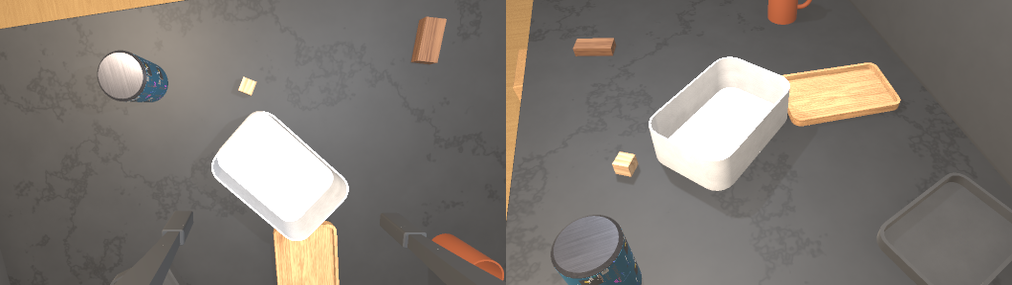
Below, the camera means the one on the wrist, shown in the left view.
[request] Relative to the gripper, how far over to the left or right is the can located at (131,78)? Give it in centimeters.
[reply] My estimate is 19.1 cm to the left.
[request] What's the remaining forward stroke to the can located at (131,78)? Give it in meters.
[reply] About 0.238 m along the axis.
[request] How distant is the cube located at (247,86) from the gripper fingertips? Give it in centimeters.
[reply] 33.6 cm from the fingertips.
